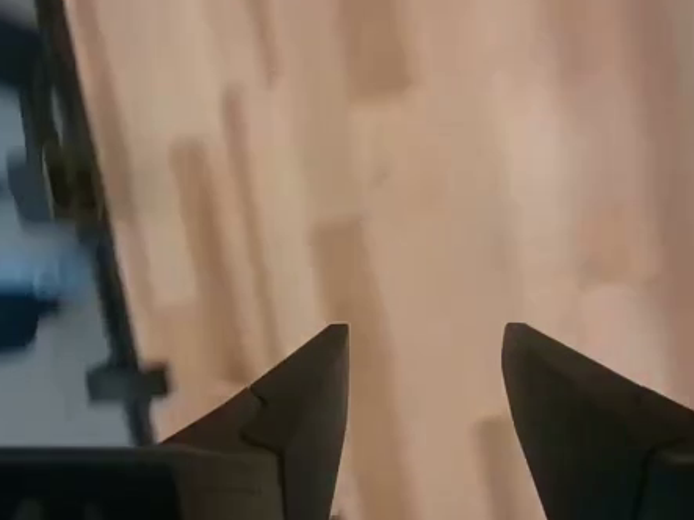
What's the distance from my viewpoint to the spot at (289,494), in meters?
0.062 meters
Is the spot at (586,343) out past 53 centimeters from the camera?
Nope
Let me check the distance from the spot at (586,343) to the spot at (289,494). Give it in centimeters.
32.4 centimeters
